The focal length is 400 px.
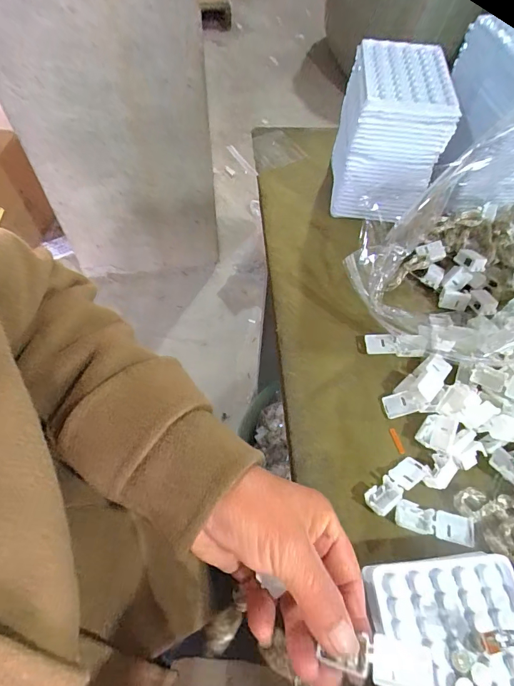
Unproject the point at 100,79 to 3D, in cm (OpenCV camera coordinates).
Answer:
(-29.8, -50.4, 76.0)

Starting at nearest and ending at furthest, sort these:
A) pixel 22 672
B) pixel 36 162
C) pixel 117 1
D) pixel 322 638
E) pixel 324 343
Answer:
pixel 22 672 < pixel 322 638 < pixel 324 343 < pixel 117 1 < pixel 36 162

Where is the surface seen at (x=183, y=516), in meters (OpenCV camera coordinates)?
(-0.041, 0.096, 0.221)

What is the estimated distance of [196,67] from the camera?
766mm

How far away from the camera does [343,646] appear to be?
200 mm

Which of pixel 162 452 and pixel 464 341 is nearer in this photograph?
pixel 162 452

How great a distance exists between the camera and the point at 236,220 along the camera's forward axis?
1431mm

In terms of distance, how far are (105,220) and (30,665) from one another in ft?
3.712

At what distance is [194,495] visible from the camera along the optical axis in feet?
0.715

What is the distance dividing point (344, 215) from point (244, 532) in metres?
0.370

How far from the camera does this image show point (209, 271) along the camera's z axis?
1296 mm

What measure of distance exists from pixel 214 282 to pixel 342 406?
100.5cm

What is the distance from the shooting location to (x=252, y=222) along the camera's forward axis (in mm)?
1434

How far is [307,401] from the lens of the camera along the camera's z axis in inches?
13.70

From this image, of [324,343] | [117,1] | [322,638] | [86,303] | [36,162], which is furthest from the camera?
[36,162]

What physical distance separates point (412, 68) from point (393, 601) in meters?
0.463

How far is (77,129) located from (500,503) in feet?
3.234

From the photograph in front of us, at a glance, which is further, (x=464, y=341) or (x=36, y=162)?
(x=36, y=162)

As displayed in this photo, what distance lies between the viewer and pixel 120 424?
0.234 m

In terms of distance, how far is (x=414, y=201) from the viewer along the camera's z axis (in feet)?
1.408

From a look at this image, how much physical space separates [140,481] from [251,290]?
41.26 inches

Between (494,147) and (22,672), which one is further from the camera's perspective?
(494,147)

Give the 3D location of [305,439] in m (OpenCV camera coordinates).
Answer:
(0.041, 0.081, 0.334)
